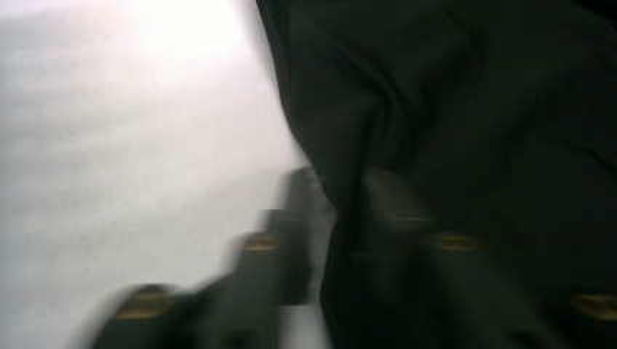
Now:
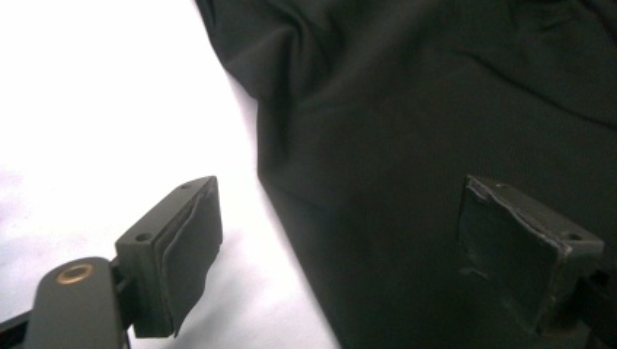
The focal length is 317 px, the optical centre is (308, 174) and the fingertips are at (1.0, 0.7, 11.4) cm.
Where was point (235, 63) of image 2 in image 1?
[307, 132]
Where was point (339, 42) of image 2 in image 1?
[430, 122]
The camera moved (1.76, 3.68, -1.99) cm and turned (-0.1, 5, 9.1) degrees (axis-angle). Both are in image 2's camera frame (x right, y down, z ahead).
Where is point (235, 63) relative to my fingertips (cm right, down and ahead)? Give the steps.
Same point in image 1: (307, 132)
Lens distortion: small
Corrected for the turn = (307, 132) rotated by (0.1, -5, -9.1) degrees = (273, 134)
Parallax in y = 134 − 63 = 71 px
Pixels from centre = 134 − 174 = -40 px
Depth = (focal length × move down − pixels from centre × move ahead) ÷ parallax = (317 × 3.68 − (-40) × (-1.99)) ÷ 71 = (1166.56 − 79.6) ÷ 71 = 1086.96 ÷ 71 = 15.3 cm
Right of the camera = (x − centre x) × depth ÷ focal length = (235 − 308) × 15.3 ÷ 317 = -3.5 cm
Down from the camera = (y − centre y) × depth ÷ focal length = (63 − 174) × 15.3 ÷ 317 = -5.4 cm
Offset = (right, down, depth) − fingertips = (-3.5, -5.4, 15.3) − (1.0, 0.7, 11.4) = (-4.5, -6.1, 3.9) cm
Is that point where the fingertips would close? no
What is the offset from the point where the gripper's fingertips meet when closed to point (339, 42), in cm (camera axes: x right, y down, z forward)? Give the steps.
Same point in image 1: (430, 122)
Lens distortion: small
Corrected for the turn = (430, 122) rotated by (0.1, -5, -9.1) degrees = (390, 107)
Parallax in y = 107 − 42 = 65 px
Pixels from centre = 107 − 174 = -67 px
Depth = (focal length × move down − pixels from centre × move ahead) ÷ parallax = (317 × 3.68 − (-67) × (-1.99)) ÷ 65 = (1166.56 − 133.33) ÷ 65 = 1033.23 ÷ 65 = 15.9 cm
Right of the camera = (x − centre x) × depth ÷ focal length = (339 − 308) × 15.9 ÷ 317 = 1.6 cm
Down from the camera = (y − centre y) × depth ÷ focal length = (42 − 174) × 15.9 ÷ 317 = -6.6 cm
Offset = (right, down, depth) − fingertips = (1.6, -6.6, 15.9) − (1.0, 0.7, 11.4) = (0.6, -7.3, 4.5) cm
Is that point where the fingertips would close? no
